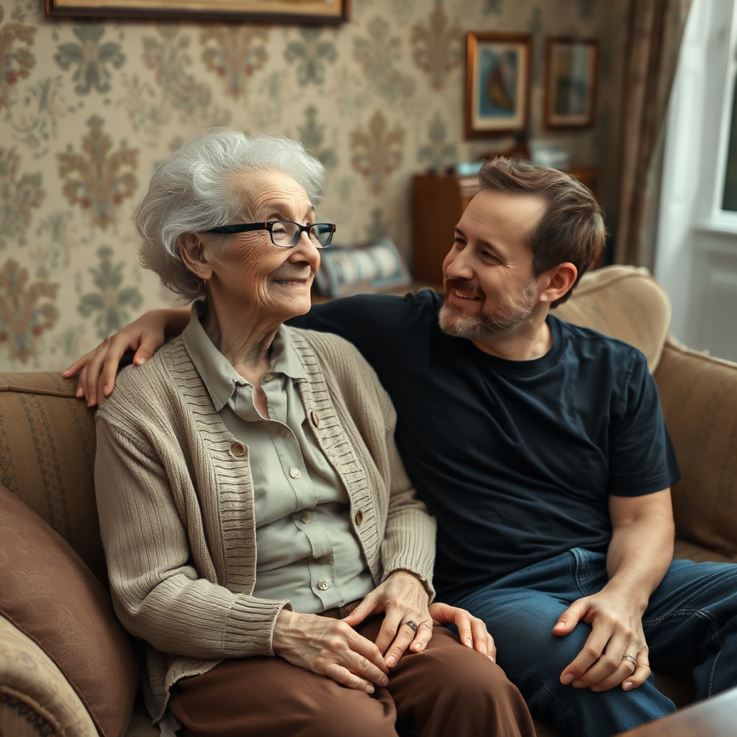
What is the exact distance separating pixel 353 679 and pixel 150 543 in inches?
14.7

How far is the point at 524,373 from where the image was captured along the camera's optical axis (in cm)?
158

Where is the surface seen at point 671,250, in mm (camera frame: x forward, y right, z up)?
(3969, 1539, 602)

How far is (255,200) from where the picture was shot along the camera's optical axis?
135cm

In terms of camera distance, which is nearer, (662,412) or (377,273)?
(662,412)

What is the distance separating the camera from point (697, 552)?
177 centimetres

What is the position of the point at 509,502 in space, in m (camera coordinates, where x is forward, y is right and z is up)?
(1.51, 0.27, -0.26)

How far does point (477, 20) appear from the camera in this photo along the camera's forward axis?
12.8 ft

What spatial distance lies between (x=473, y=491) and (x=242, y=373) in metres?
0.50

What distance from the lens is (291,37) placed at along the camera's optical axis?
11.2ft

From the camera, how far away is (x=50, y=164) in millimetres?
3041

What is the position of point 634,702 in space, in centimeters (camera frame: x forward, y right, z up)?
(125, 42, -53)

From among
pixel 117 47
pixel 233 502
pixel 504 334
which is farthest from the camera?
pixel 117 47

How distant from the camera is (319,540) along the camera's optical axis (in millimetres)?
1322

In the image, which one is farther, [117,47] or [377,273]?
[377,273]

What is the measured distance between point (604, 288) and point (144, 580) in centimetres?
146

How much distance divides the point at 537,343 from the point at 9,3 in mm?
2393

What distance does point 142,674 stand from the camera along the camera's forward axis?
132 cm

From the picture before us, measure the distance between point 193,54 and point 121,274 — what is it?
96 centimetres

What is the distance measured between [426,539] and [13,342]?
2306mm

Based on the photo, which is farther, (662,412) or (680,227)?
(680,227)

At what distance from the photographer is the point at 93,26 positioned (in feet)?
9.76

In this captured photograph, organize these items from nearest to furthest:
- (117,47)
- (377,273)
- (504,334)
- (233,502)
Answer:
(233,502) → (504,334) → (117,47) → (377,273)
